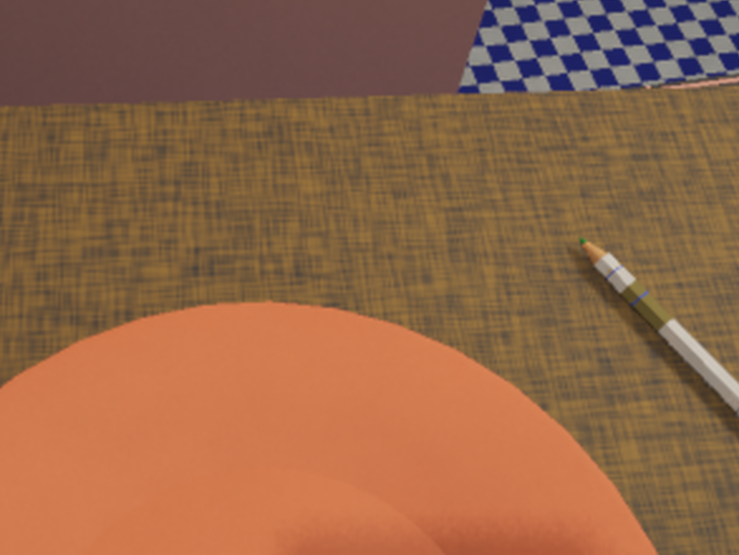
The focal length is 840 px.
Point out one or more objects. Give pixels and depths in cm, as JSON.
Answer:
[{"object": "pencil", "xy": [677, 339], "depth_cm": 31.6}]

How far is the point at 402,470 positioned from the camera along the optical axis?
0.274 m

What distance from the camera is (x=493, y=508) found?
26.8 cm

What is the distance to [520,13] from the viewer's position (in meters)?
1.680

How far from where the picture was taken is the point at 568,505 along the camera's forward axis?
0.266 metres
